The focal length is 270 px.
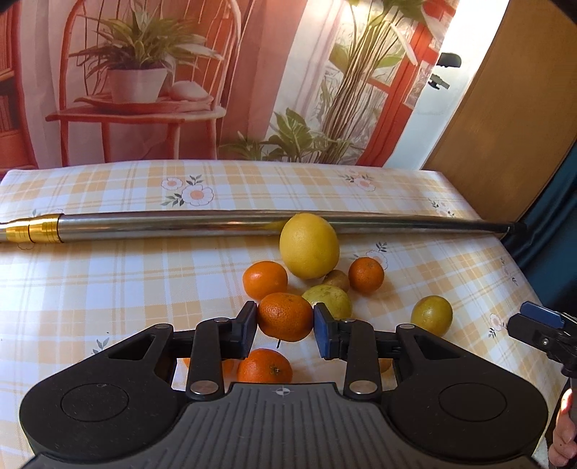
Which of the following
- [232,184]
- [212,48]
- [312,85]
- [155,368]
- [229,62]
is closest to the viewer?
[155,368]

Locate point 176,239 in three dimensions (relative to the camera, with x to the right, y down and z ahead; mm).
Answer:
(-106, -4, 256)

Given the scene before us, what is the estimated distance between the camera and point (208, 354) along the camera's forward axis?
7.6 cm

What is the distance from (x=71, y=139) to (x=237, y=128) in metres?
0.446

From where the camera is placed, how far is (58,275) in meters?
0.188

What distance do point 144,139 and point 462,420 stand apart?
70.9 centimetres

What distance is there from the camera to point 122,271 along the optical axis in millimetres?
216

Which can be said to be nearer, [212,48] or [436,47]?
[212,48]

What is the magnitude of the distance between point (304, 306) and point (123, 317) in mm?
154

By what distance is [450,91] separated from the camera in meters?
0.721

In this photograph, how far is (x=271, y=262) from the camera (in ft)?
0.754

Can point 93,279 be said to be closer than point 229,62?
Yes

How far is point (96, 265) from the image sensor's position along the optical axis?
210mm

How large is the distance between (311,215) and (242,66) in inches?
17.81

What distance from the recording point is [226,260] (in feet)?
0.842

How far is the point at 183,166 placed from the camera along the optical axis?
34.3 cm

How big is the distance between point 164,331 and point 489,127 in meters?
0.725

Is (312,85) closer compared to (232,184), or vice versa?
(232,184)

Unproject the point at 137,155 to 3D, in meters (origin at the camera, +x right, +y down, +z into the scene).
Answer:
(-0.369, -0.223, 0.587)

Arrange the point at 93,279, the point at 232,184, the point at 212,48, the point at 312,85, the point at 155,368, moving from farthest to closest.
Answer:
the point at 312,85 → the point at 212,48 → the point at 232,184 → the point at 93,279 → the point at 155,368

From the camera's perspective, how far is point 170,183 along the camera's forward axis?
310mm

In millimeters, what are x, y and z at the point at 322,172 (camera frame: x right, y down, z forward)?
(62, -113, 418)

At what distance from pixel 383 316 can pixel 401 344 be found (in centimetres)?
19.3
